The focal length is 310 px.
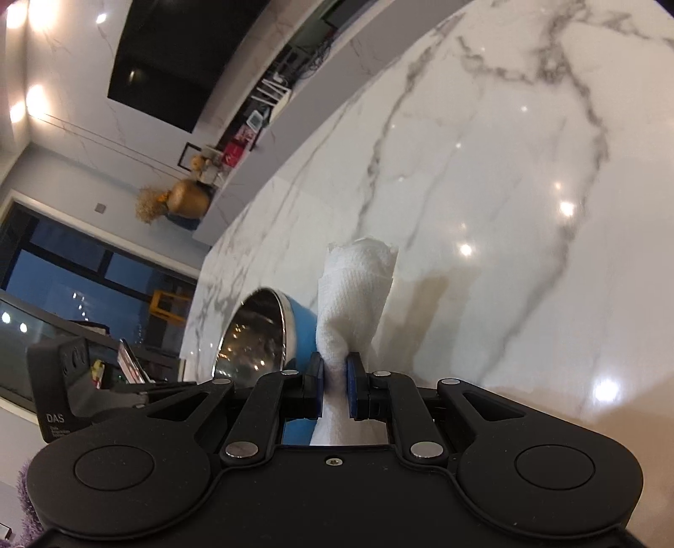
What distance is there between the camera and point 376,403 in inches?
3.66

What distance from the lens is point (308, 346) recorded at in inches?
6.22

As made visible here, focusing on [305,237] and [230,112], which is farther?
[230,112]

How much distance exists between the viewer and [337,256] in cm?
15.1

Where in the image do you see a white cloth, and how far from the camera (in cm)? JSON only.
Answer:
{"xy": [358, 290], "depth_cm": 13.9}

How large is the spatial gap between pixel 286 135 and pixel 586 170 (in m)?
1.64

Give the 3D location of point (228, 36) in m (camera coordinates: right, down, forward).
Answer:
(-0.526, -1.228, 1.143)

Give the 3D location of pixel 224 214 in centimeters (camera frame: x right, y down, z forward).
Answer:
(-82.2, -51.2, 222.4)

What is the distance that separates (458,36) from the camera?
10.05 inches

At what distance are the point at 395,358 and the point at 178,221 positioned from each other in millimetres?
2785

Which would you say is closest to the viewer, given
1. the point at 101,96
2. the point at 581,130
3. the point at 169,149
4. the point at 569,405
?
the point at 569,405

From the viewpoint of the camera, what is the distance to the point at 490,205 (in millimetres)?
174

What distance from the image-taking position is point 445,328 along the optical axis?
174mm

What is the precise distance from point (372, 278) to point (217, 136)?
85.46 inches

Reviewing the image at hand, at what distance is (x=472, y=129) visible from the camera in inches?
8.06

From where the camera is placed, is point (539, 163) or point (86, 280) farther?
point (86, 280)

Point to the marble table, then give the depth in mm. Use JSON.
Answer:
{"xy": [505, 168], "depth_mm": 171}

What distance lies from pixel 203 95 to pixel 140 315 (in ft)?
9.52

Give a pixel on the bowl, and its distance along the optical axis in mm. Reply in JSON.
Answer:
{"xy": [269, 332], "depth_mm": 220}

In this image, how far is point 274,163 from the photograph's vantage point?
1728 millimetres
